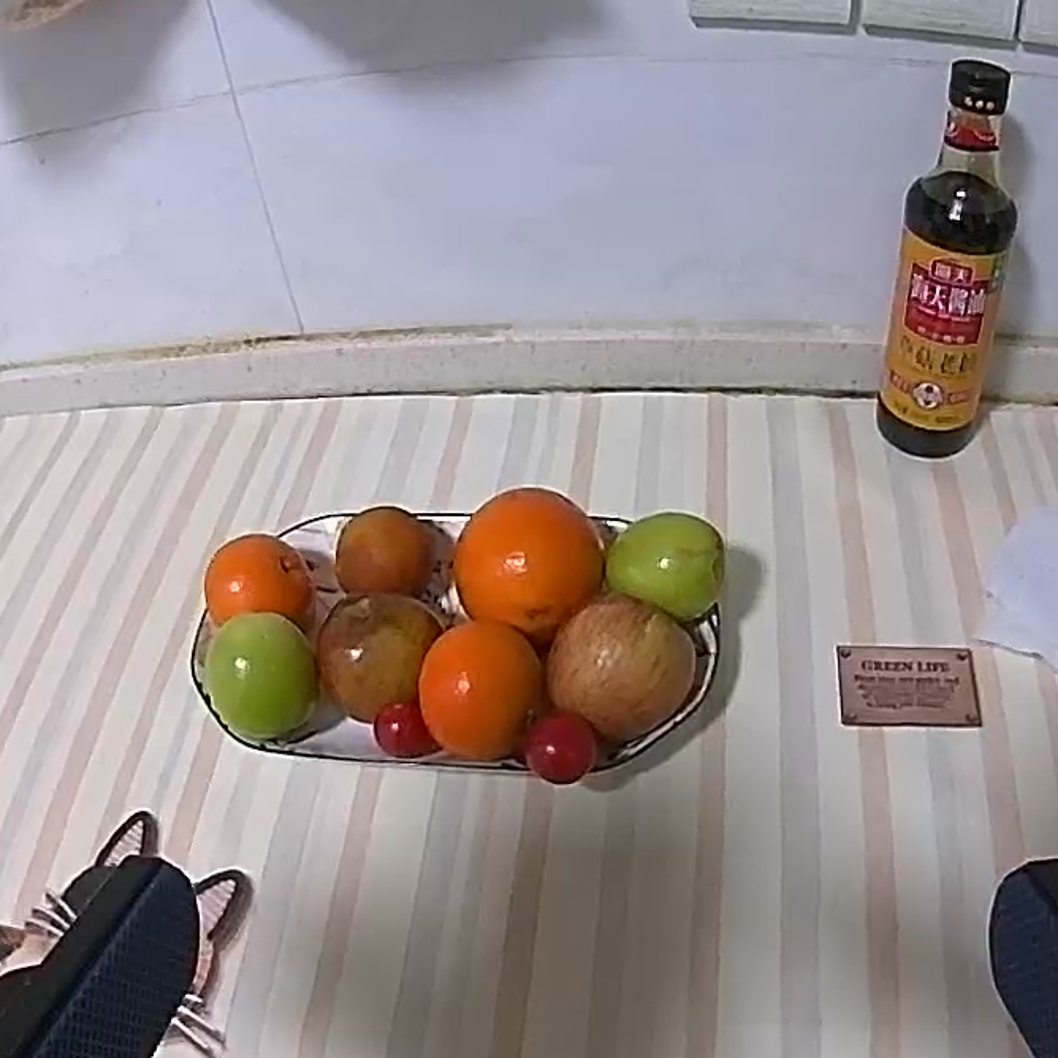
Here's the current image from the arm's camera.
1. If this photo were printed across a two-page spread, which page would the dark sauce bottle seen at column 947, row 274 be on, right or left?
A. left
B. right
B. right
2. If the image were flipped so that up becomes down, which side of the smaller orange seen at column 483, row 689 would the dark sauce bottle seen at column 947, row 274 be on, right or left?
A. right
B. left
A. right
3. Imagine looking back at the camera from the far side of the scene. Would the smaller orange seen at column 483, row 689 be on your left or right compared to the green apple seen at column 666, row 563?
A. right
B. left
A. right
